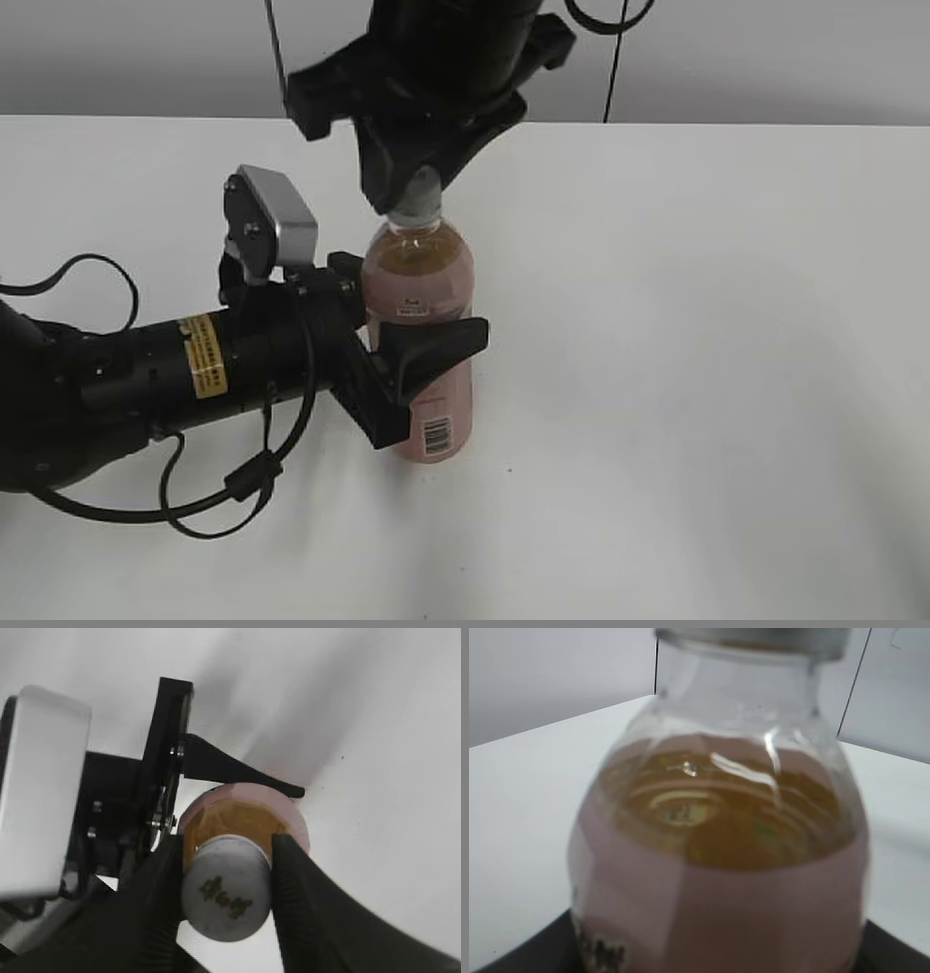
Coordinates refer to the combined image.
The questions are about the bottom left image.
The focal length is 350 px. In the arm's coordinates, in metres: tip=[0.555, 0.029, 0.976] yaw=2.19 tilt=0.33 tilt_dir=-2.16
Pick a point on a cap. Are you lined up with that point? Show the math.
Cap: at (226, 887)
Going straight down, the gripper lands at: (228, 861)
Error right in the picture ~ 0.002 m
Error up in the picture ~ -0.001 m
Picture right, in the arm's axes = (cos(yaw), sin(yaw)) = (cos(2.19), sin(2.19)) = (-0.580, 0.814)
Picture up, in the arm's axes = (-sin(yaw), cos(yaw)) = (-0.814, -0.580)
Move = error right * picture right + error up * picture up = 0.002 * (-0.580, 0.814) + (-0.001) * (-0.814, -0.580) = (0.000, 0.002) m
New position = tip + move = (0.555, 0.029) + (0.000, 0.002) = (0.555, 0.031) m
Distance to move = sqrt(0.000**2 + 0.002**2) = 0.002 m
Lined up (within 0.02 m)? 0.002 < 0.02, so yes
